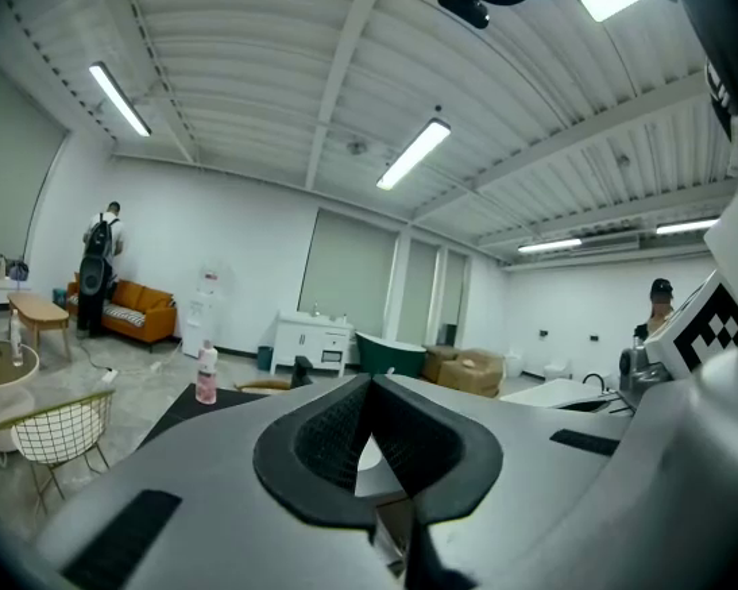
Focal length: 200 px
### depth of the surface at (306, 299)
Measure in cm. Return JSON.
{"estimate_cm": 300.1}

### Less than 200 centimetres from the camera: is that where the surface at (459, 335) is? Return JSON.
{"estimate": false}

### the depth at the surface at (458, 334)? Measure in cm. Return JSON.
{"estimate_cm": 402.9}

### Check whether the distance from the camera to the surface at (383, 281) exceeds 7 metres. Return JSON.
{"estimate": false}

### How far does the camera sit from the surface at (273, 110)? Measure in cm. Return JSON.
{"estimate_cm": 142.7}

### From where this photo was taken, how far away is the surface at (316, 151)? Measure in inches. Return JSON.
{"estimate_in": 74.0}

